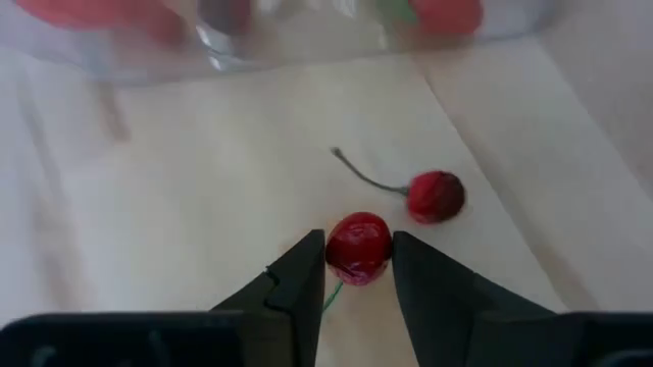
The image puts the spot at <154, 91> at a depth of 160 millimetres.
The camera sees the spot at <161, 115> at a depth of 157 millimetres.
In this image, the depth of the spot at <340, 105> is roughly 144 millimetres.
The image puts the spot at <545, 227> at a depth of 125 millimetres.
